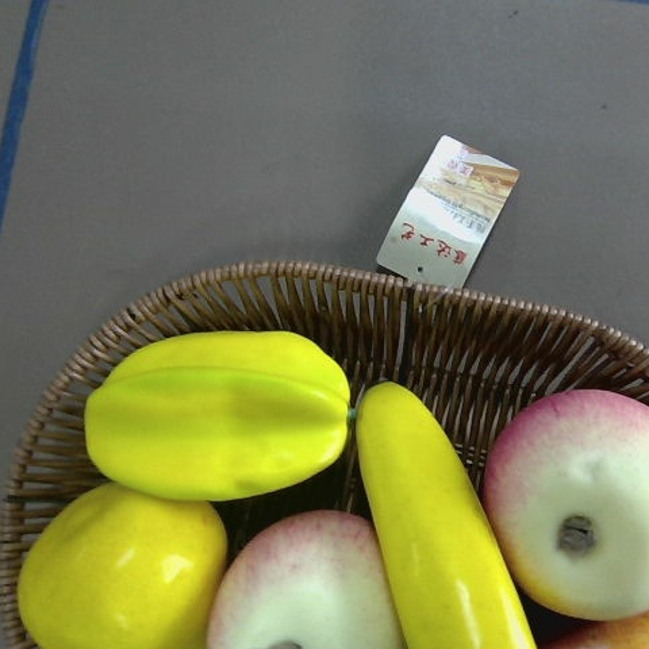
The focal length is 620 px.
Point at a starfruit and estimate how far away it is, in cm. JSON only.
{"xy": [212, 415], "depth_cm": 23.1}
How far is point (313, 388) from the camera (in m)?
0.236
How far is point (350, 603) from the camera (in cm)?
21.4
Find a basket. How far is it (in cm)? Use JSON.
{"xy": [480, 354], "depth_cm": 27.6}
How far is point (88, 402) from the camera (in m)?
0.242
